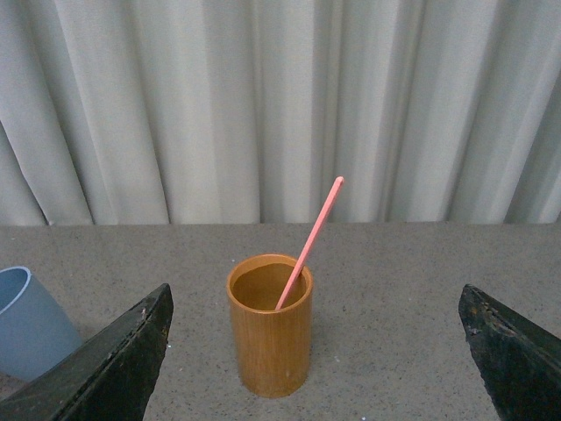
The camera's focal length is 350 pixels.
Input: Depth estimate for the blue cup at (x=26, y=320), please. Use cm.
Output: About 32.1 centimetres from the camera.
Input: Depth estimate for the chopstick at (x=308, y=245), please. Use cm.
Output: About 33.0 centimetres from the camera.
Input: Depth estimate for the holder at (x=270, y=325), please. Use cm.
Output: About 30.5 centimetres from the camera.
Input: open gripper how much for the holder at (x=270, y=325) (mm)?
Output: 75 millimetres wide.
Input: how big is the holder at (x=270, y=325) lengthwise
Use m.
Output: around 0.146 metres
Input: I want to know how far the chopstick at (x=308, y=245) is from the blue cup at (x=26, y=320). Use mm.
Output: Best guess: 272 millimetres.
